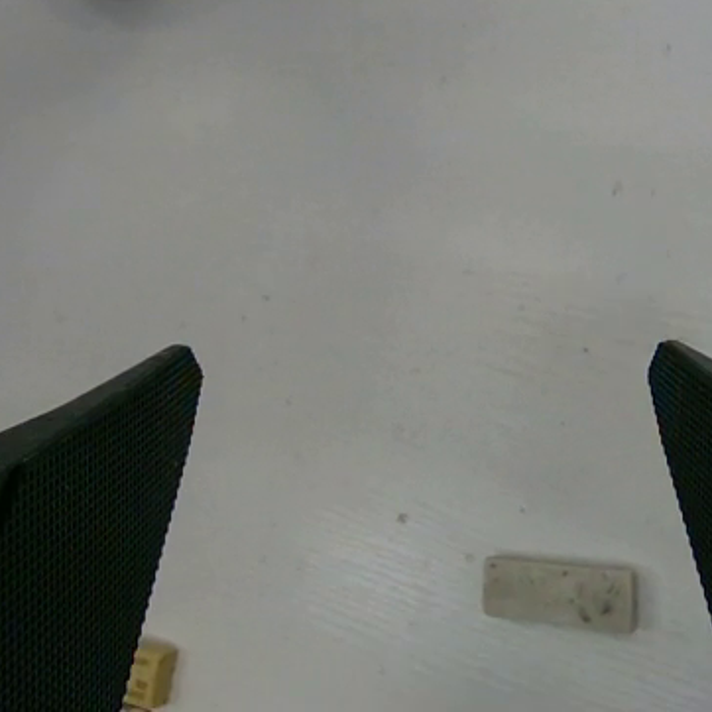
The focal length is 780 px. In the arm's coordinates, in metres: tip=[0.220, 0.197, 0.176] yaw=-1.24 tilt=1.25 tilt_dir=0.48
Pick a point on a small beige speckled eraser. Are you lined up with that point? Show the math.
Small beige speckled eraser: pixel (535, 593)
Where the gripper would land, going straight down: (609, 433)
Error right in the image ≈ -0.030 m
Error up in the image ≈ -0.056 m
Image right, in the arm's axes = (cos(yaw), sin(yaw)) = (cos(-1.24), sin(-1.24)) = (0.325, -0.946)
Image up, in the arm's axes = (-sin(yaw), cos(yaw)) = (0.946, 0.325)
Move = error right × image right + error up × image up = -0.030 × (0.325, -0.946) + (-0.056) × (0.946, 0.325) = (-0.063, 0.010) m
New position = tip + move = (0.220, 0.197) + (-0.063, 0.010) = (0.157, 0.207) m
Length of the move = √((-0.063)² + 0.010²) = 0.064 m
Lined up (within 0.02 m)? 0.064 ≥ 0.02, so no
